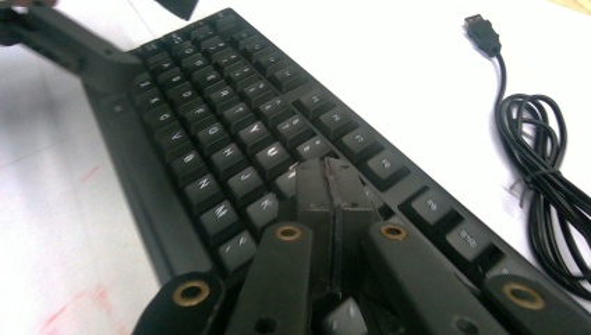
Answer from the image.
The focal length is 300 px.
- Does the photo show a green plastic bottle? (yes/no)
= no
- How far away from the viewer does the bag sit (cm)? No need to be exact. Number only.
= no bag in view
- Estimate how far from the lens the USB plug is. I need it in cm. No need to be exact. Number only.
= 23
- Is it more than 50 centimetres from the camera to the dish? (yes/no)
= not visible
